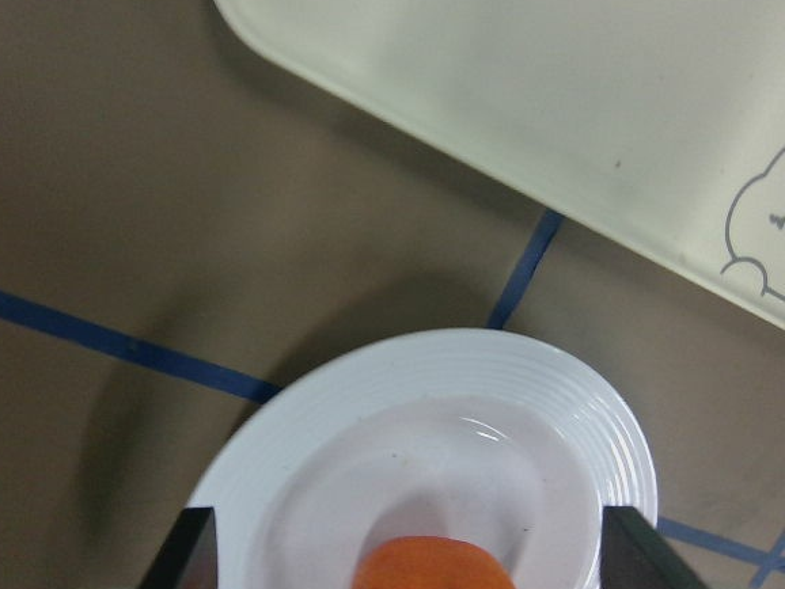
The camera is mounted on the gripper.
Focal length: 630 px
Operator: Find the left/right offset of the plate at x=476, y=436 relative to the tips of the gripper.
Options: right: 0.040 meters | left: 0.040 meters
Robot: right: 0.040 meters
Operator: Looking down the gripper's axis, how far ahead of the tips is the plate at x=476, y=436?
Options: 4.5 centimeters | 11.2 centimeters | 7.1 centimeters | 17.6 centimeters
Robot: 11.2 centimeters
